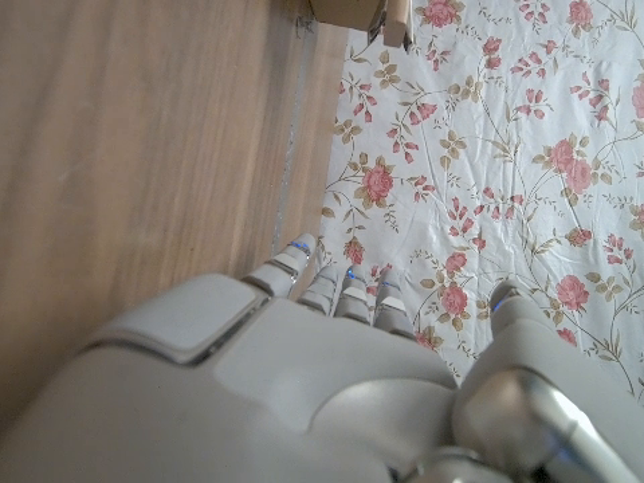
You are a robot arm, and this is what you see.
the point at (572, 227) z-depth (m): 0.497
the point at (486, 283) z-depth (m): 0.508
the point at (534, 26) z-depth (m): 0.533
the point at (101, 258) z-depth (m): 0.096
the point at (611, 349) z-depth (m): 0.472
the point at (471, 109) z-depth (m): 0.536
